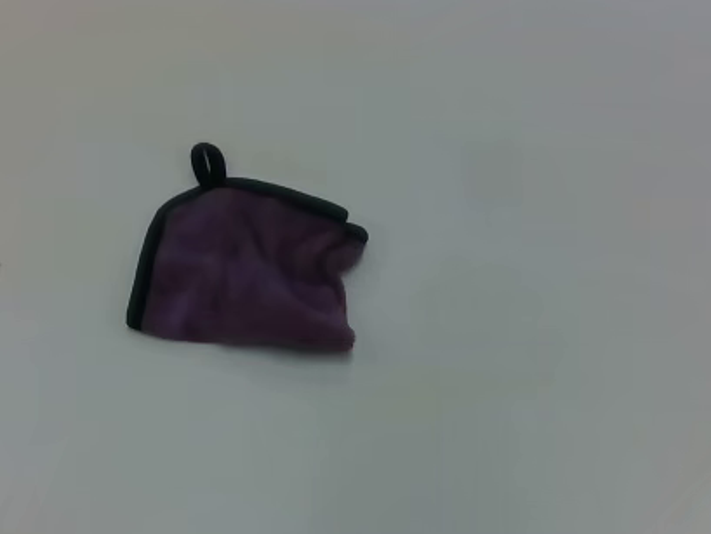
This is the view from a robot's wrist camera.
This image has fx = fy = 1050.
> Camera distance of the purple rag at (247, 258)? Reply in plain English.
Around 23 inches.
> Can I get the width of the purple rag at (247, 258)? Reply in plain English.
I'd say 4 inches.
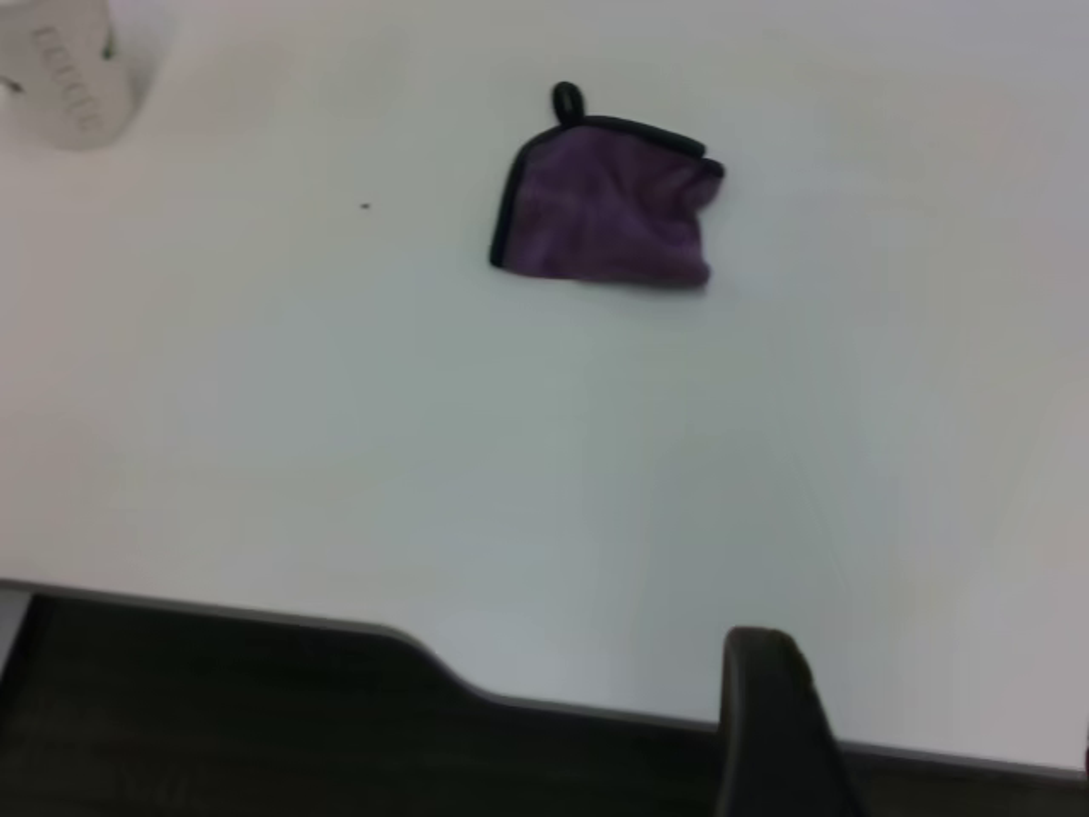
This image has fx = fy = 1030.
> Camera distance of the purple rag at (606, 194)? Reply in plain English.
Around 23 inches.
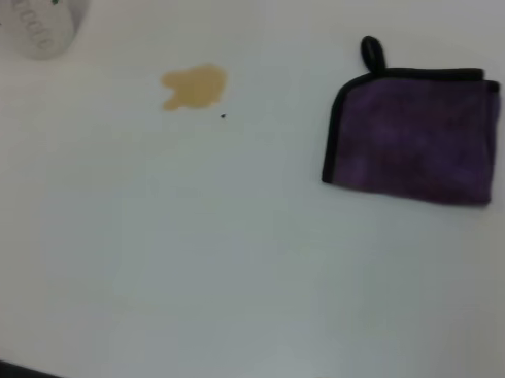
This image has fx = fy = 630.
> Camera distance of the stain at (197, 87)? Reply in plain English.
Around 21 inches.
